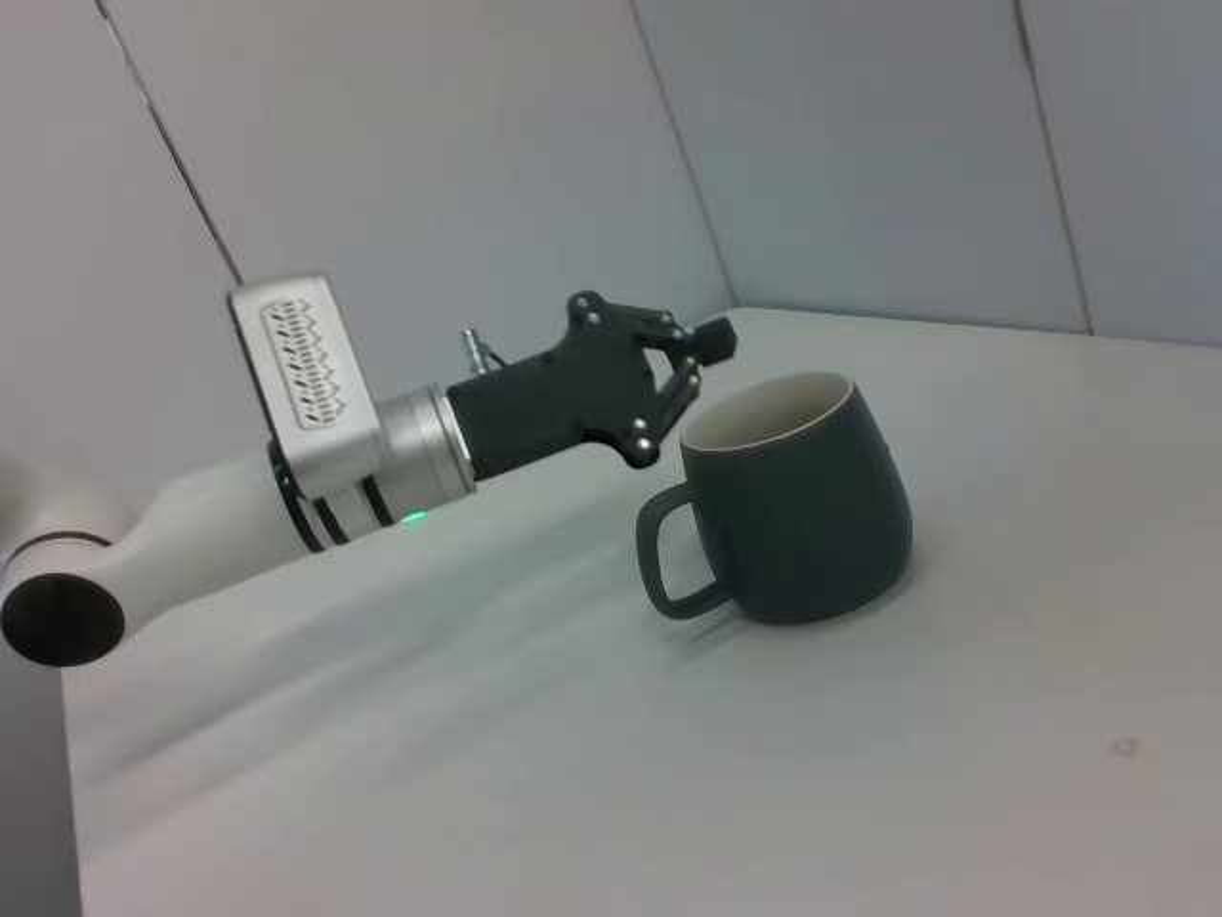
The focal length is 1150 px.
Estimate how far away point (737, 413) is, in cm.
52.9
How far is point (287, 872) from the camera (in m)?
0.461
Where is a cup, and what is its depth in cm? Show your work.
Location: (795, 495)
Endpoints: (639, 545), (896, 471)
Span in the image = √((896 - 639)² + (545 - 471)²) = 267 px
Physical span ≈ 11.5 cm
Depth = focal length × physical span / span in the image = 1150 × 11.5 / 267 = 49.5 cm
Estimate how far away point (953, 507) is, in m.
0.540
